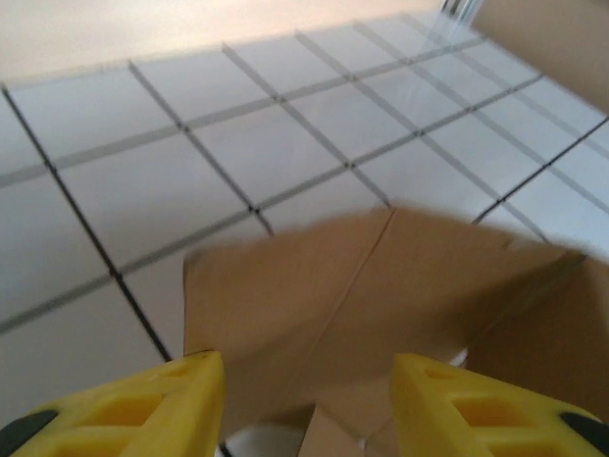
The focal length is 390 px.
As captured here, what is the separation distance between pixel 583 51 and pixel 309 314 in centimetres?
62.3

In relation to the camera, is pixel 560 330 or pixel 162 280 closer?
pixel 560 330

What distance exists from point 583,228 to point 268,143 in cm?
29.4

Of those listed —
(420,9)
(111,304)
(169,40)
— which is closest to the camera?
(111,304)

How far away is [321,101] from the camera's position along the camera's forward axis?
0.381 m

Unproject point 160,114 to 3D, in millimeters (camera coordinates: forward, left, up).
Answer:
(319, 119, 94)

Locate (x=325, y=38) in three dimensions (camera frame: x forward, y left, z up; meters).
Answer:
(0.464, -0.025, 0.227)

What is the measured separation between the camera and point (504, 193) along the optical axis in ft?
1.165

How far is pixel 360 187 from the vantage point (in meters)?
0.317

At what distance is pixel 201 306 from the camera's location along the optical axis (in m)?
0.083

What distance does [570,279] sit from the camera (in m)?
0.101

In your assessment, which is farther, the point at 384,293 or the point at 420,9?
the point at 420,9

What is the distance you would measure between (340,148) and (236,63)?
0.480 ft

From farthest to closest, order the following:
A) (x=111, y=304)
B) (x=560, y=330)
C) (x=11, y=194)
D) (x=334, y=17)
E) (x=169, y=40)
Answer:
1. (x=334, y=17)
2. (x=169, y=40)
3. (x=11, y=194)
4. (x=111, y=304)
5. (x=560, y=330)

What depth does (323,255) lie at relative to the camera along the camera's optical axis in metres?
0.096

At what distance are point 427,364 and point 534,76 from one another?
0.588m

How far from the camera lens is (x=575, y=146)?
0.438 meters

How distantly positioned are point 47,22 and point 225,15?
15.7cm

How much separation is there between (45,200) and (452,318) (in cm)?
25.1

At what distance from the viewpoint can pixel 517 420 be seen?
0.066 metres

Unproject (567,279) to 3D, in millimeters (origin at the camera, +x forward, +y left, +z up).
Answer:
(101, -69, -14)

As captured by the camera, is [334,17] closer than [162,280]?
No

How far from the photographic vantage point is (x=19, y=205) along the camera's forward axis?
0.786ft
